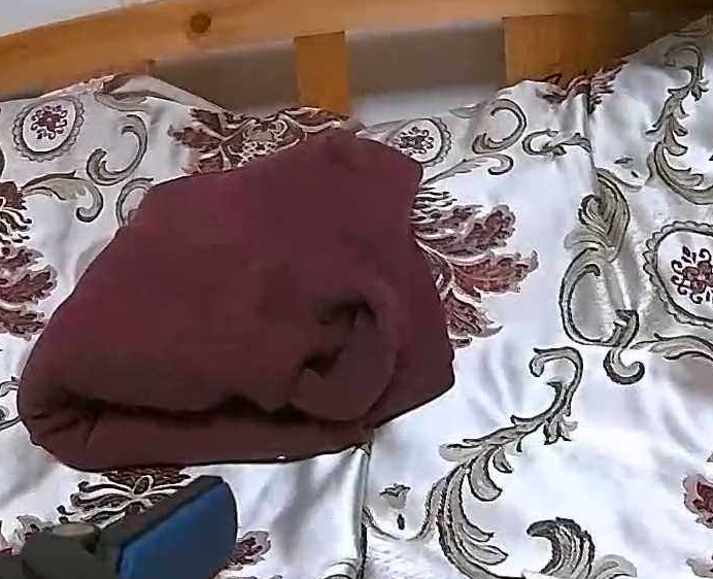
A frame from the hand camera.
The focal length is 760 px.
What distance is the spot at pixel (315, 296) from the camera at? Reply in plain English.
Answer: The z-distance from the camera to the spot at pixel (315, 296) is 38.4 cm.
Between the spot at pixel (527, 166) and the spot at pixel (376, 105), which is further from where the shot was taken? Reply in plain English.
Answer: Between the spot at pixel (376, 105) and the spot at pixel (527, 166), the one lying at greater depth is the spot at pixel (376, 105).
Say how far the spot at pixel (456, 290) is from the spot at pixel (5, 12). Reply in plain English.
Answer: The vector from the spot at pixel (456, 290) to the spot at pixel (5, 12) has a length of 60.4 cm.
How far is the spot at pixel (5, 12) from me, looking through this camera? Reply in plain English.
Answer: In this image, the depth of the spot at pixel (5, 12) is roughly 72.7 cm.
Of the spot at pixel (456, 290) and the spot at pixel (199, 98), which has the smaller depth? Reply in plain English.
Answer: Weighing the spot at pixel (456, 290) against the spot at pixel (199, 98) for camera distance, the nearer is the spot at pixel (456, 290).
What's the distance from my viewpoint to the spot at pixel (102, 441)? Reply in plain English.
Answer: The distance between the camera and the spot at pixel (102, 441) comes out to 36.8 cm.
So how far is the spot at pixel (315, 296) from the spot at pixel (376, 105)? Reply in plain English.
Answer: Going straight from the spot at pixel (315, 296) to the spot at pixel (376, 105) covers 35.8 cm.
